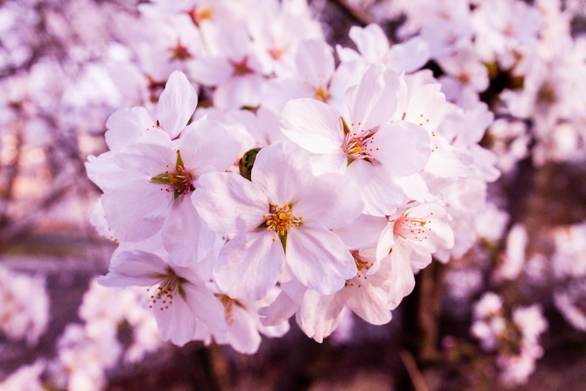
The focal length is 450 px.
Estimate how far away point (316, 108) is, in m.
0.103
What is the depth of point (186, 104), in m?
0.104
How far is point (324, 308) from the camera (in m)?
0.109
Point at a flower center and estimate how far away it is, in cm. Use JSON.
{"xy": [176, 179], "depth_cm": 10.4}
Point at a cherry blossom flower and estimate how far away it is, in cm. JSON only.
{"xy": [279, 224], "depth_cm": 10.5}
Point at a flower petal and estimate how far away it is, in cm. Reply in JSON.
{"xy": [229, 203], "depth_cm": 9.7}
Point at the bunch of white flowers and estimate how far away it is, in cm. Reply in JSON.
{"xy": [509, 336], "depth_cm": 38.1}
